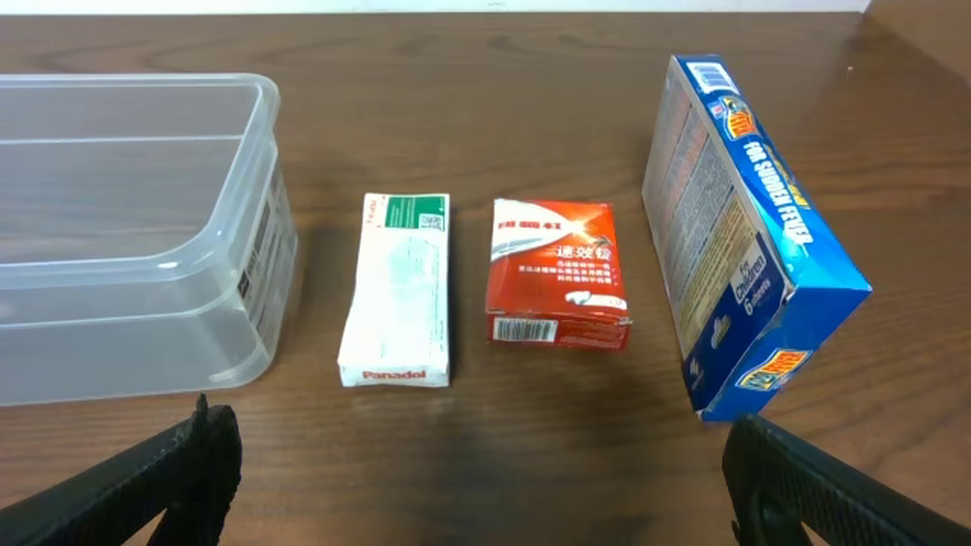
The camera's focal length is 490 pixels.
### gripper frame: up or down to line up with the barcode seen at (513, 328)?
down

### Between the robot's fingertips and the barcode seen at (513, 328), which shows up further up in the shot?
the barcode seen at (513, 328)

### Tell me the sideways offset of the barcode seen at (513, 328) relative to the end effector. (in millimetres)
right by 15 millimetres

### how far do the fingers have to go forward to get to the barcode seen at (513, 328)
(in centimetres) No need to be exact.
approximately 14 centimetres

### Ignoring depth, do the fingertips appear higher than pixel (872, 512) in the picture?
yes

